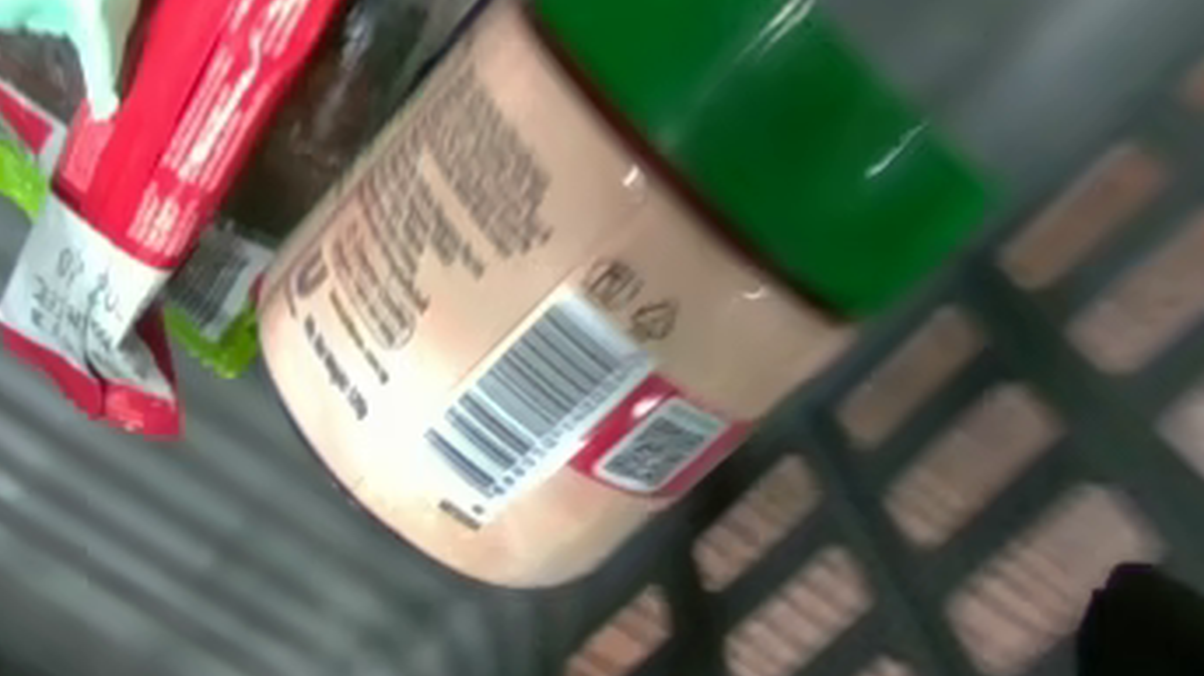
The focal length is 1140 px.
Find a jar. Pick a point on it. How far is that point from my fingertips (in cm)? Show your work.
Where the fingertips would meet: at (527, 629), depth: about 9.5 cm
Jar: at (649, 194), depth: about 12.6 cm
Forward = object depth - fingertip depth = 12.6 - 9.5 = 3.1 cm
Right of the fingertips: about 1.3 cm
Down from the fingertips: about -3.7 cm
Distance = sqrt(forward^2 + right^2 + down^2) = sqrt(3.1^2 + 1.3^2 + (-3.7)^2) = 5.0 cm
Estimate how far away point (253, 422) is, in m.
0.218
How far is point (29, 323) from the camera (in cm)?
16.5
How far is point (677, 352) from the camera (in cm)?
13.3
